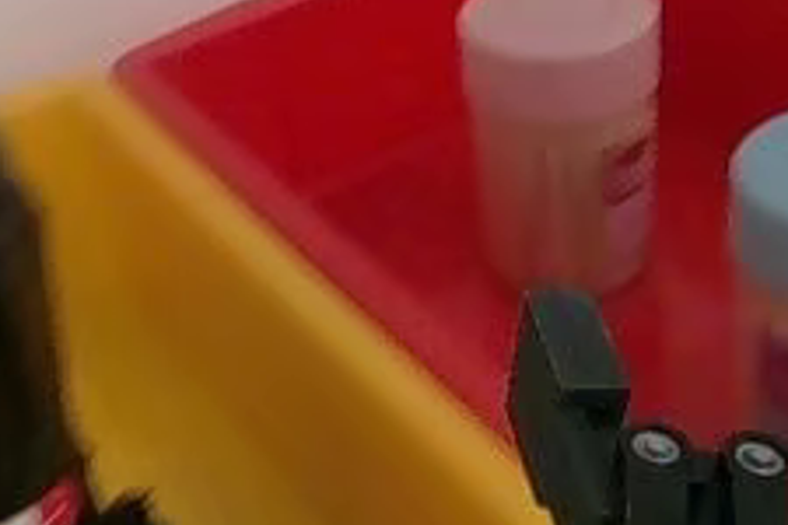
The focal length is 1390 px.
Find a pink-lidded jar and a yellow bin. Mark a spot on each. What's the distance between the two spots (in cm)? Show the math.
Pink-lidded jar: pixel (565, 33), depth ≈ 31.7 cm
Yellow bin: pixel (323, 477), depth ≈ 29.9 cm
Difference across the image ≈ 11.4 cm
Depth difference = 31.7 − 29.9 = 1.8 cm
Straight-line distance = √(difference across the image² + depth difference²) = √(11.4² + 1.8²) = 11.5 cm
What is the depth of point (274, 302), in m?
0.29
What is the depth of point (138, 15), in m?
0.48
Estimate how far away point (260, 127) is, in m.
0.41
